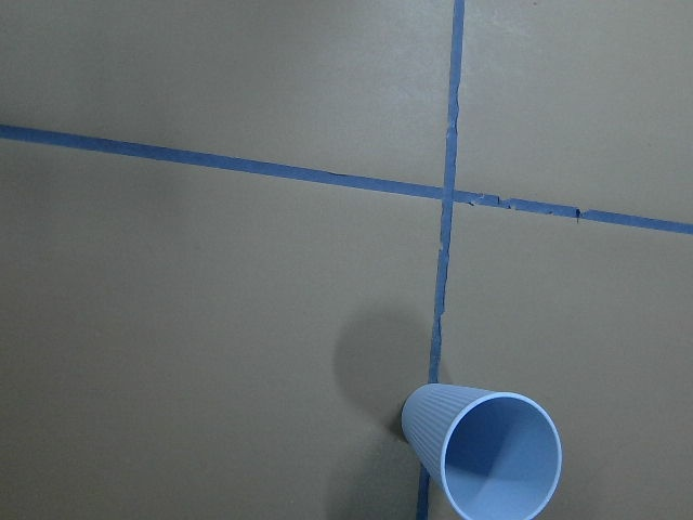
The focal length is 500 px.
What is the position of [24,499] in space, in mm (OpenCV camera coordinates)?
(-223, 164, 345)

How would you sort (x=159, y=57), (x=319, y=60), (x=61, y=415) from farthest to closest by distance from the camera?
(x=319, y=60), (x=159, y=57), (x=61, y=415)

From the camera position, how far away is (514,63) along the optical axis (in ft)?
1.476

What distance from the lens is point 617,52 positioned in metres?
0.475

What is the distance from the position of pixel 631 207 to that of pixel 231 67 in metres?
0.378

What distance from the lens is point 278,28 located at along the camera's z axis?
404 millimetres

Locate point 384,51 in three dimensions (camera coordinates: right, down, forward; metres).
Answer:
(0.032, -0.178, 0.423)

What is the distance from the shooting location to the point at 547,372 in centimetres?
44.1

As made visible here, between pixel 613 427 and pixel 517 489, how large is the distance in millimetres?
167

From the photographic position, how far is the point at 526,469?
1.126 feet

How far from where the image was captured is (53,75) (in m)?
0.365

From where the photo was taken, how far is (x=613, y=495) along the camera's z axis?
0.448 metres

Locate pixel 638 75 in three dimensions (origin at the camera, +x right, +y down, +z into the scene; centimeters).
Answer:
(27.8, -17.9, 47.9)

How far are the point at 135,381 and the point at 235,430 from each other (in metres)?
0.081

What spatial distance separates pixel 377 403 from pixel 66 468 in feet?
0.753

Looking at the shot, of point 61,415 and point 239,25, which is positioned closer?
point 61,415

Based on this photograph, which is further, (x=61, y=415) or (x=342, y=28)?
(x=342, y=28)

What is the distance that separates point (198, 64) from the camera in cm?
38.8

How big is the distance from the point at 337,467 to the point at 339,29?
1.158 feet

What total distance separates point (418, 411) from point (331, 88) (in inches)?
10.35

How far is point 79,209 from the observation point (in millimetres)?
364

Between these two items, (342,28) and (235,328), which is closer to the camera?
(235,328)

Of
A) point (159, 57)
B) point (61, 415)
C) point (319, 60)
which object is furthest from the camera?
point (319, 60)
